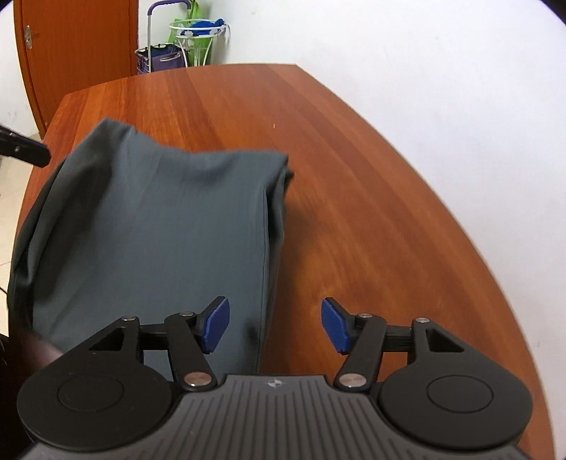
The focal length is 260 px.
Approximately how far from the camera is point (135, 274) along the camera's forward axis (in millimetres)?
224

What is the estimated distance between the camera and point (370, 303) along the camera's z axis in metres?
0.271

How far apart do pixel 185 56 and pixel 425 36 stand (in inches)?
54.69

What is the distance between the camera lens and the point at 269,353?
0.736 ft

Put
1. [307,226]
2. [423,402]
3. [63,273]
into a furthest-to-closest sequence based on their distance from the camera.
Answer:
[307,226] → [63,273] → [423,402]

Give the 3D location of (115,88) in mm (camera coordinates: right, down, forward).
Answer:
(-390, -361, 475)

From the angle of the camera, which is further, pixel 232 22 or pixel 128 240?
pixel 232 22

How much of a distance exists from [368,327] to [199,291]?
0.567ft

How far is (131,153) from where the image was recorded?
0.277 m

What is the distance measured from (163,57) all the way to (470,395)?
1.744 meters

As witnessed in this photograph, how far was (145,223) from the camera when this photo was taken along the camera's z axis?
25.1 cm

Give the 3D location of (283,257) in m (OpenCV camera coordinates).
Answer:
(0.010, 0.024, 0.288)

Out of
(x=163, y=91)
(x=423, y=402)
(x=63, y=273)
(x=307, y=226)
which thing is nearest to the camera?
(x=423, y=402)

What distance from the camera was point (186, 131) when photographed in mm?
393

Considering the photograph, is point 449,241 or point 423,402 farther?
point 449,241

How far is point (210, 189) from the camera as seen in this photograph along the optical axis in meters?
0.271

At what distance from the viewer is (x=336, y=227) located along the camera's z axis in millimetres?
327

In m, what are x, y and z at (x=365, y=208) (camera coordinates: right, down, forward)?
(0.133, -0.038, 0.358)

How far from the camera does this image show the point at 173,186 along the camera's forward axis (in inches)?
10.71

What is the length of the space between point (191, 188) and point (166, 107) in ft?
0.932

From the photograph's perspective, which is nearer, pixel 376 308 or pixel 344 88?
pixel 376 308

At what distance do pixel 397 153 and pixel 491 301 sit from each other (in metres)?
0.343

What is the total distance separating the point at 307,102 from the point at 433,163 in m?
0.305
